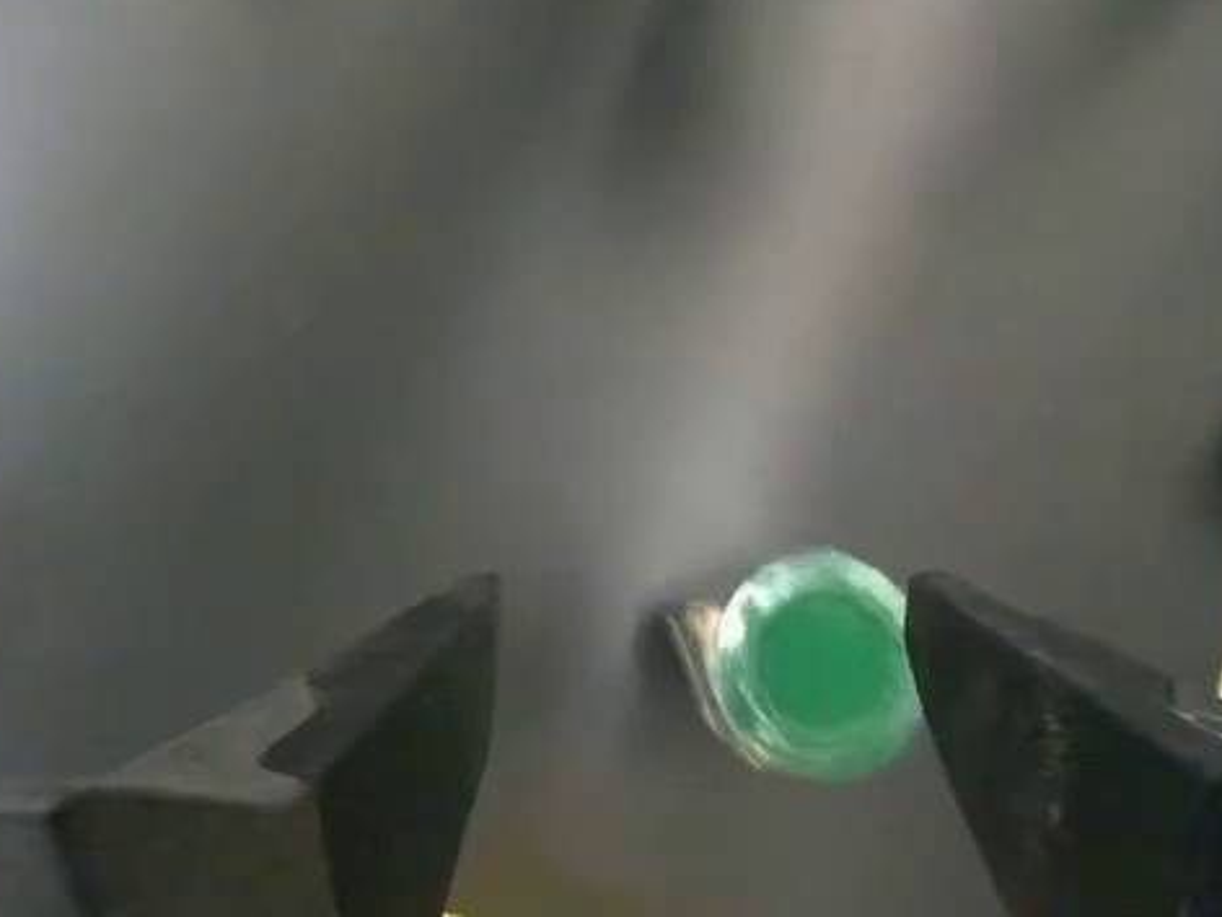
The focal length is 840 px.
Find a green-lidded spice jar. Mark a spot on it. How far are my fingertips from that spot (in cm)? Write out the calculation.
Where the fingertips would meet: at (709, 605), depth ≈ 11.0 cm
Green-lidded spice jar: at (793, 648), depth ≈ 17.0 cm
Ahead = object depth - fingertip depth = 17.0 - 11.0 = 6.0 cm
Right of the fingertips ≈ 2.3 cm
Down from the fingertips ≈ 1.9 cm
Straight-line distance = √(ahead² + right² + down²) = √(6.0² + 2.3² + 1.9²) = 6.7 cm
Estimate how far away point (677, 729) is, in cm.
26.8
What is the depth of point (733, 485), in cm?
28.2
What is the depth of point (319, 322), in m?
0.285
